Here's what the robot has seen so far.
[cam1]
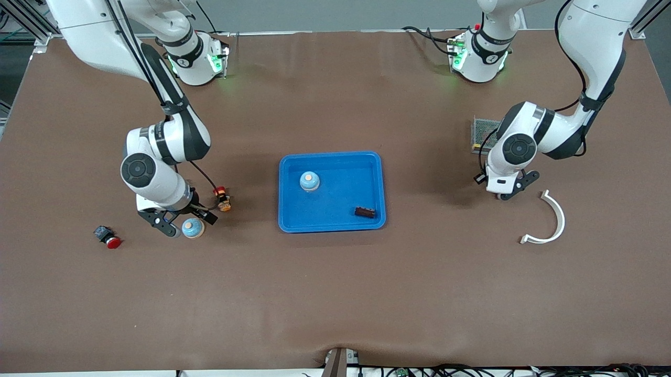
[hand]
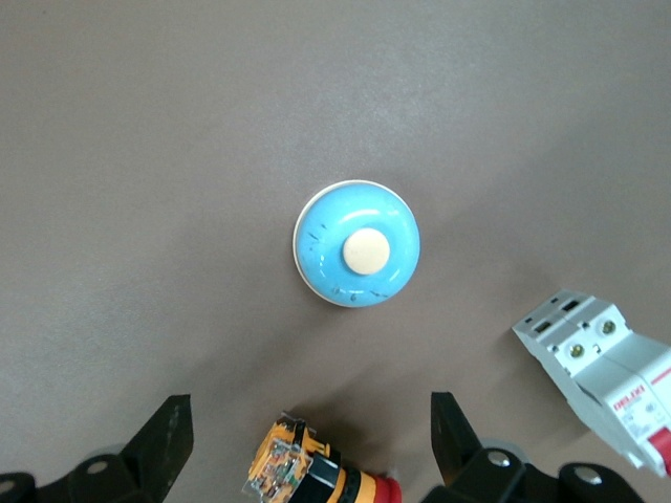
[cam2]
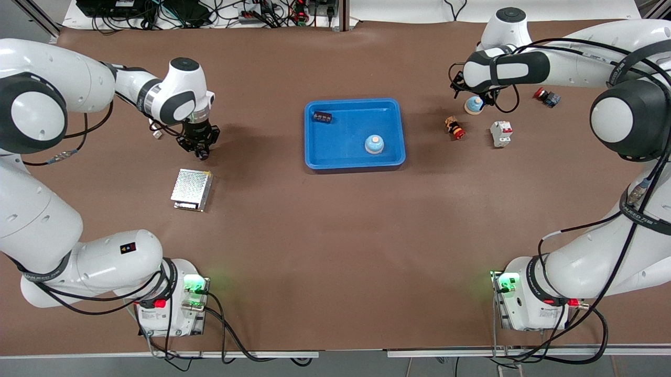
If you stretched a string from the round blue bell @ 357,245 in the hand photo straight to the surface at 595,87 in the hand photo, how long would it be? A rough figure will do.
6 inches
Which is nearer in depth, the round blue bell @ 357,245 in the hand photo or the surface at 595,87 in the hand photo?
The round blue bell @ 357,245 in the hand photo
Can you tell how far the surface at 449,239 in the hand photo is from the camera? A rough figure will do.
9 inches
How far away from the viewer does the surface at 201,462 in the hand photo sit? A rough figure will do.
9 inches
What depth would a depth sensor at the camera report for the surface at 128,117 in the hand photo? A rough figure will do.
8 inches
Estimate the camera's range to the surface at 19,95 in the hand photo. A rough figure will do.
8 inches
